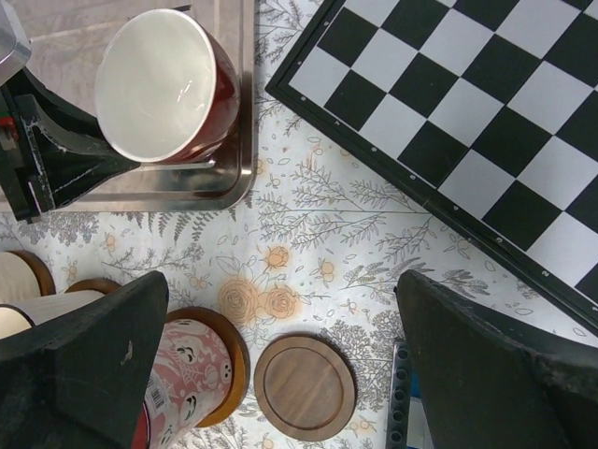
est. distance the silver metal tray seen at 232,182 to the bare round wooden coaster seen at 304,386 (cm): 18.6
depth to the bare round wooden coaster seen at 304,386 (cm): 33.7
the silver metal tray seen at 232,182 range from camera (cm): 36.0
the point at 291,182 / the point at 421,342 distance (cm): 23.8
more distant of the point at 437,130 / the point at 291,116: point at 291,116
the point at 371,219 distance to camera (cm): 32.7
